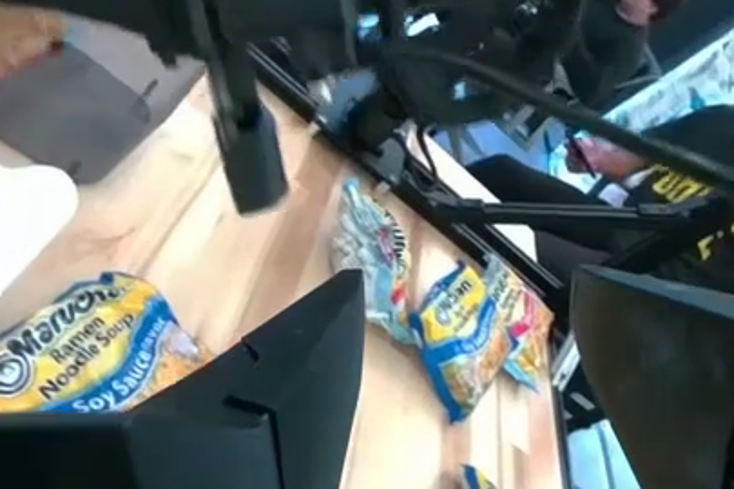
Prompt: On which side, left or right, of the fingers is the blue-trimmed Maruchan packet at (x=100, y=352)?
Response: Left

Prompt: The blue-trimmed Maruchan packet at (x=100, y=352) relative to the end effector axis, up/down, as seen from the wrist camera?
Response: Down 13.4 centimetres

Prompt: what's the forward distance to the blue-trimmed Maruchan packet at (x=100, y=352) from the fingertips along the gripper's axis
Response: 17.3 centimetres

